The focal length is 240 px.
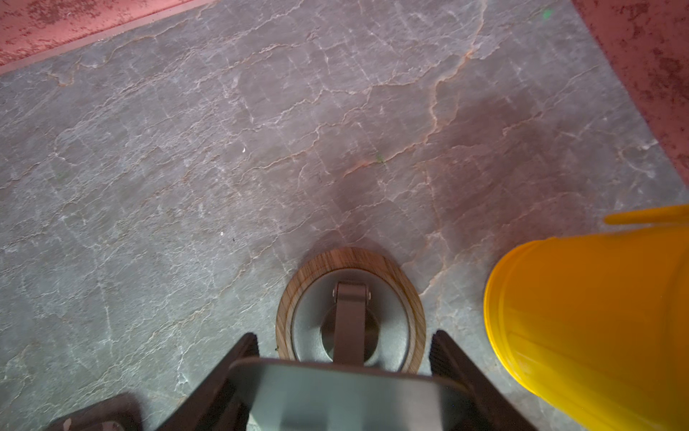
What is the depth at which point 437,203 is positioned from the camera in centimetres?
17.4

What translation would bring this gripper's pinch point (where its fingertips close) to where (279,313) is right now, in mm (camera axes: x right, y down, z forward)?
(-40, 15, 68)

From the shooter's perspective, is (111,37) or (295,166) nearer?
(295,166)

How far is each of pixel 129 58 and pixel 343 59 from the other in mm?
189

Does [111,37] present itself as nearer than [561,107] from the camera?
No

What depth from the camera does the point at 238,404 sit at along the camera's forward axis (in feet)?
0.216

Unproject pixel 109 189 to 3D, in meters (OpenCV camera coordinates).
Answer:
(-0.181, -0.014, 0.190)

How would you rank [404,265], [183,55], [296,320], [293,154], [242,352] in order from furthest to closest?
1. [183,55]
2. [293,154]
3. [404,265]
4. [296,320]
5. [242,352]

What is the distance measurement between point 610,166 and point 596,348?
0.153 m

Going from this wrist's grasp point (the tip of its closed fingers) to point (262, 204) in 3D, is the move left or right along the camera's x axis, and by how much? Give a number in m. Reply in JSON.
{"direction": "left", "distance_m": 0.057}

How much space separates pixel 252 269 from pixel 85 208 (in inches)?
5.60

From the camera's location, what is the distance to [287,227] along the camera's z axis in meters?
0.177

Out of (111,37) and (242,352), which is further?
(111,37)

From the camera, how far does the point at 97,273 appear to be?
177mm

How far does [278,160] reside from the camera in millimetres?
187

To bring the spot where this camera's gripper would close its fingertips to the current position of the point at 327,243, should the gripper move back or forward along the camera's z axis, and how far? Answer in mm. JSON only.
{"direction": "forward", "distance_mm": 78}

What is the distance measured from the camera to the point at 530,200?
0.562ft

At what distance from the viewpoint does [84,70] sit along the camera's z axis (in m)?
0.213

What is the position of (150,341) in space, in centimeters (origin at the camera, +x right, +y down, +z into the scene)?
(-13.1, 8.5, 16.6)

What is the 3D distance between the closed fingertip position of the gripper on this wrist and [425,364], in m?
0.033

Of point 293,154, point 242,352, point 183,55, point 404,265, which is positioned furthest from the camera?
point 183,55

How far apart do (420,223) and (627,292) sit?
10.1cm

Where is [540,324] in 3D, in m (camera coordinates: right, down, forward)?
(0.094, 0.050, 0.113)

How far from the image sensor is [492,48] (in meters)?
0.196

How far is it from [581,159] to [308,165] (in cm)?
20.0

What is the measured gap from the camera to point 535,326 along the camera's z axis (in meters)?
0.116

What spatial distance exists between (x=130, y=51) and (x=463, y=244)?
0.315 m
